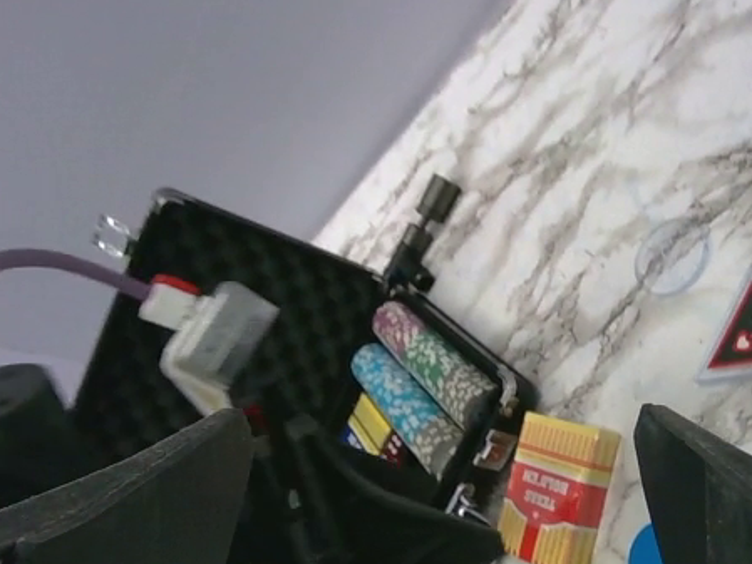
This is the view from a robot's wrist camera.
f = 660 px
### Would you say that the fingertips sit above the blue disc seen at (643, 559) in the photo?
yes

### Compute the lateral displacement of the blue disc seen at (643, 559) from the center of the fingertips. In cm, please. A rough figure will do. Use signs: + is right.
+10

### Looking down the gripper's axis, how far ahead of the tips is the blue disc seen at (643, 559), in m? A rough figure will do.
0.06

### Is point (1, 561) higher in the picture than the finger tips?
no

